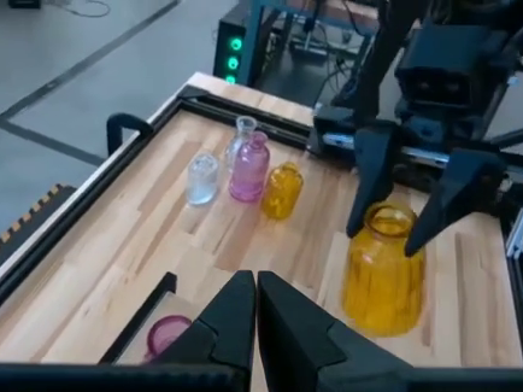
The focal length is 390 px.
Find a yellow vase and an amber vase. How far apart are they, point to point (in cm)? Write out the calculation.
Yellow vase: at (286, 180), depth ≈ 66.8 cm
Amber vase: at (385, 275), depth ≈ 25.8 cm
Difference across the image ≈ 10.5 cm
Depth difference = 66.8 − 25.8 = 41.0 cm
Distance = √(difference across the image² + depth difference²) = √(10.5² + 41.0²) = 42.3 cm
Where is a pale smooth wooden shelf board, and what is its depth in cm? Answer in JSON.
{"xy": [141, 237], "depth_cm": 64.7}
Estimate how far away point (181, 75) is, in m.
2.813
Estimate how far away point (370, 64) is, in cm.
67.6
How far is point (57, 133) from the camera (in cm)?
218.3
